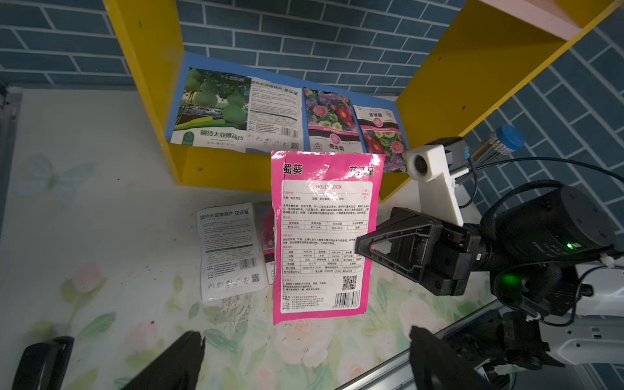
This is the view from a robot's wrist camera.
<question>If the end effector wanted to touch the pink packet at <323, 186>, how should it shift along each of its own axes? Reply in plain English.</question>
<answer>You'd move 18 millimetres right, 9 millimetres up and 139 millimetres forward.</answer>
